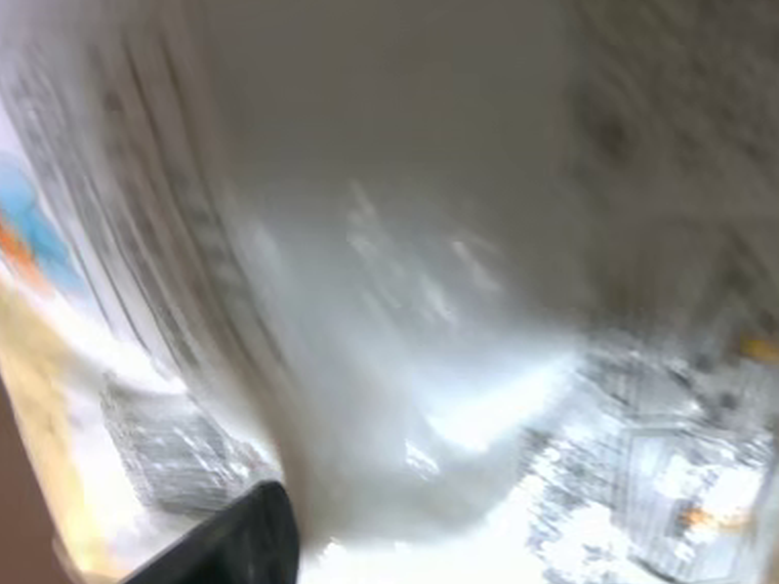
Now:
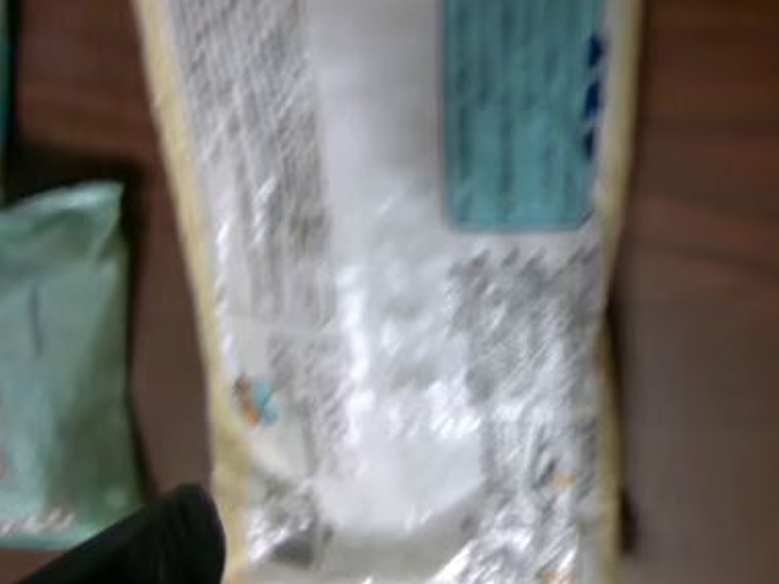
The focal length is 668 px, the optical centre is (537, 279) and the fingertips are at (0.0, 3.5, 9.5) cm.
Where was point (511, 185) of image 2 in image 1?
out of view
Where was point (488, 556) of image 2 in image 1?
[582, 489]
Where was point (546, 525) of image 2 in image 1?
[712, 430]
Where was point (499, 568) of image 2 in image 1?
[602, 509]
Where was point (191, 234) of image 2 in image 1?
out of view
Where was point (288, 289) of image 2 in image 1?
out of view
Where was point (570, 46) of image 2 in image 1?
out of view
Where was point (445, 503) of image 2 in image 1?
[493, 403]
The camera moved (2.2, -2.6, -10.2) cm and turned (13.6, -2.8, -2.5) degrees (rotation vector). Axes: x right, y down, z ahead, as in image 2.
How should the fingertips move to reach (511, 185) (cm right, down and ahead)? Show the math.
Same point in image 1: out of view, so can't triangulate
Depth by eye ≈ 14.7 cm
Right of the camera = (x − centre x) × depth ÷ focal length = (511 − 537) × 14.7 ÷ 668 = -0.6 cm
Down from the camera = (y − centre y) × depth ÷ focal length = (185 − 279) × 14.7 ÷ 668 = -2.1 cm
Offset = (right, down, depth) − fingertips = (-0.6, -2.1, 14.7) − (0.0, 3.5, 9.5) = (-0.6, -5.6, 5.2) cm
If I closed now, would that point be between the fingertips? no
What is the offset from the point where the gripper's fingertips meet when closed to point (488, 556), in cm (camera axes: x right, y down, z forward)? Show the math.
Same point in image 1: (582, 489)
Lens distortion: small
Corrected for the turn = (582, 489) rotated by (-13.6, 2.8, 2.5) degrees = (608, 686)
Disparity in y = 686 − 556 = 130 px
Pixels from centre = 686 − 279 = 407 px
Depth = (focal length × move down − pixels from centre × move ahead) ÷ disparity = (668 × (-2.6) − 407 × (-10.2)) ÷ 130 = (-1736.8 − (-4151.4)) ÷ 130 = 2414.6 ÷ 130 = 18.6 cm
Right of the camera = (x − centre x) × depth ÷ focal length = (488 − 537) × 18.6 ÷ 668 = -1.4 cm
Down from the camera = (y − centre y) × depth ÷ focal length = (556 − 279) × 18.6 ÷ 668 = 7.7 cm
Offset = (right, down, depth) − fingertips = (-1.4, 7.7, 18.6) − (0.0, 3.5, 9.5) = (-1.4, 4.2, 9.1) cm
If I closed now, would that point be between the fingertips? no
